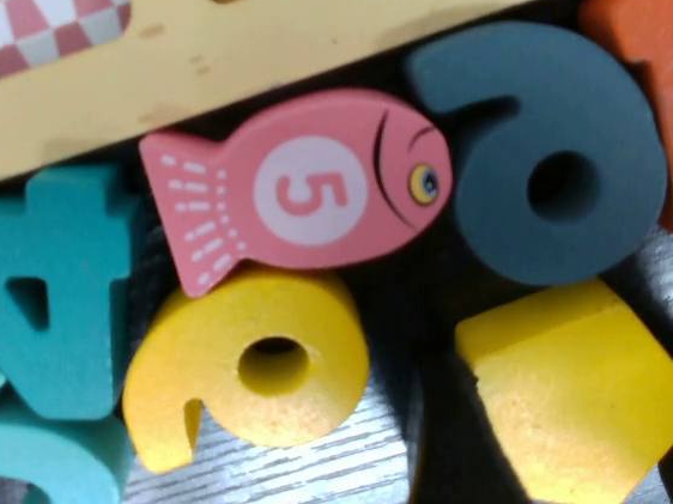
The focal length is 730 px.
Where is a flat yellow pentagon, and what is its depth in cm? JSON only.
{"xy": [577, 395], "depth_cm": 10.8}
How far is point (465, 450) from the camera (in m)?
0.09
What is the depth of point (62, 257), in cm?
10.1
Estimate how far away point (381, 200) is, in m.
0.10
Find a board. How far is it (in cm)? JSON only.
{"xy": [266, 49], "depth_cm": 9.6}
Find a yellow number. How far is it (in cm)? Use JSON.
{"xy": [254, 372], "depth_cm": 11.1}
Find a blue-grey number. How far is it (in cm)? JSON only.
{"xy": [541, 144], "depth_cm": 9.7}
